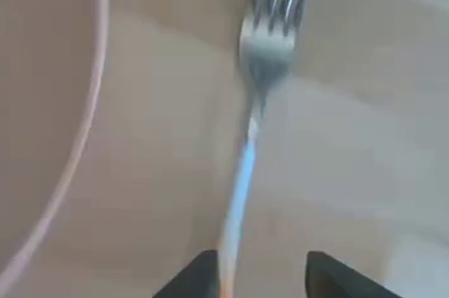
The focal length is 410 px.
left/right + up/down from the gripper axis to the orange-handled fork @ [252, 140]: 2 mm to the left, 21 mm up.
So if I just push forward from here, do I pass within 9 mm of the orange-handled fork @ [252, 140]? no
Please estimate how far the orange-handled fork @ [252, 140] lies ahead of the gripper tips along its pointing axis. Roughly 69 mm.
